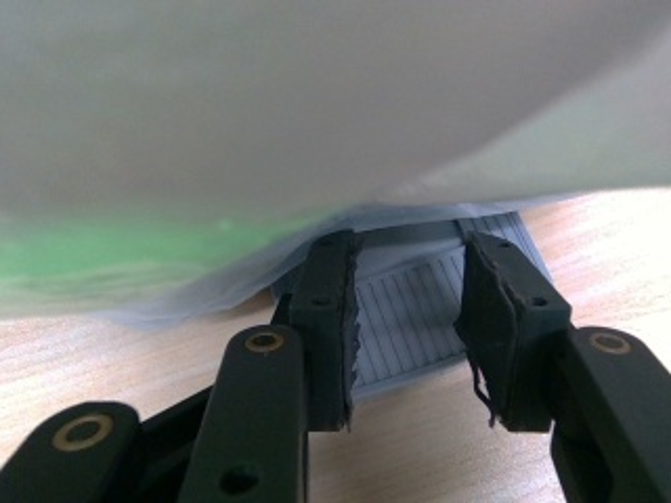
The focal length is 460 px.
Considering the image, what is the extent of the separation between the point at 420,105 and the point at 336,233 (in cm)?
3.5

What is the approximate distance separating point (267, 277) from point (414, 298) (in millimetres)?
37

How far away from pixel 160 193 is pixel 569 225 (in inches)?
4.48

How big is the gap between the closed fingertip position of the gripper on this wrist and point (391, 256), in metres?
0.010

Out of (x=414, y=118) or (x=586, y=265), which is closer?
(x=414, y=118)

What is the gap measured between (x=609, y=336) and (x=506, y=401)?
21mm

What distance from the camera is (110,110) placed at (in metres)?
0.110

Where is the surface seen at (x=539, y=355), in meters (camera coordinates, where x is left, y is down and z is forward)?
(-0.034, 0.017, 0.072)

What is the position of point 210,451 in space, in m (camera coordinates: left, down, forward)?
(0.014, 0.022, 0.051)

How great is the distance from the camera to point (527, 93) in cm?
10.0

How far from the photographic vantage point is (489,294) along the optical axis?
0.275ft

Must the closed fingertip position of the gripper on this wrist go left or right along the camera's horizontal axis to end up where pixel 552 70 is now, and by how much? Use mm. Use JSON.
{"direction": "right", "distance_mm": 29}

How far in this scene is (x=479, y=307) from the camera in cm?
9.0

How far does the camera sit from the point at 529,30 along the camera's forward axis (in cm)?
9.6

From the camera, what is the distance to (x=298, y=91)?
0.105m

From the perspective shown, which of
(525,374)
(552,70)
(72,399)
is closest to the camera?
(525,374)

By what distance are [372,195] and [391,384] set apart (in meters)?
0.046

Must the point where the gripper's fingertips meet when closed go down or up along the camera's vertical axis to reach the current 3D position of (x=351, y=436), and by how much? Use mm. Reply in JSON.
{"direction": "down", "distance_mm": 39}

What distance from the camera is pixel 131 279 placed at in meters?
0.115

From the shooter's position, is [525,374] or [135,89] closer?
[525,374]

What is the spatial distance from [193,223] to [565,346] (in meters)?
0.091

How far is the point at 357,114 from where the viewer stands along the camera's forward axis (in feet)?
0.345

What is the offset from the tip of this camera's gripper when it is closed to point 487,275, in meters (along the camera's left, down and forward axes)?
(-0.010, -0.002, -0.026)

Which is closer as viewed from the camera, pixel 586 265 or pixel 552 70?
pixel 552 70

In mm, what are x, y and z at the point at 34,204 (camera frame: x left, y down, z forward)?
(73, -11, 115)

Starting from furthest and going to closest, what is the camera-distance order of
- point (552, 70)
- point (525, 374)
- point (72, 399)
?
point (72, 399) > point (552, 70) > point (525, 374)

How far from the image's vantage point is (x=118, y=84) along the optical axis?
108 mm
